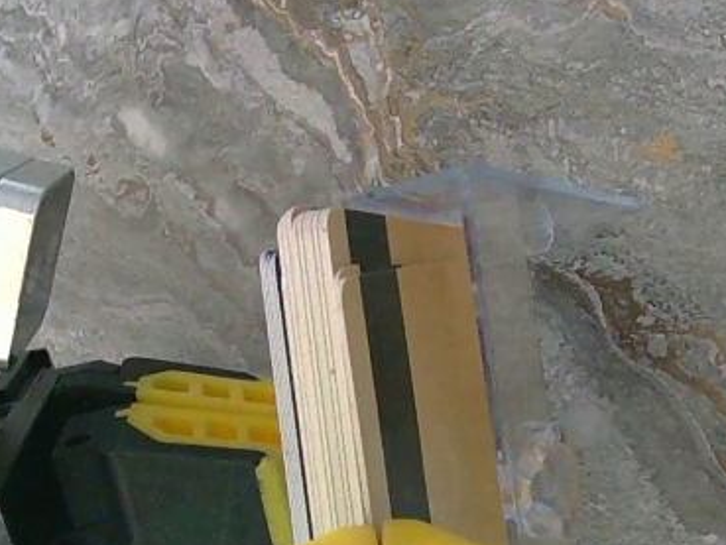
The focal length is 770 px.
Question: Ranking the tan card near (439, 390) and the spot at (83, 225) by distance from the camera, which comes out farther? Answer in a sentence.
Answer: It's the spot at (83, 225).

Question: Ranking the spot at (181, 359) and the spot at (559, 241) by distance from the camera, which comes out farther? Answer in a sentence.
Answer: It's the spot at (181, 359).

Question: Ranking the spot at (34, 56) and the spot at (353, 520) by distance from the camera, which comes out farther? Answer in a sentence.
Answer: It's the spot at (34, 56).

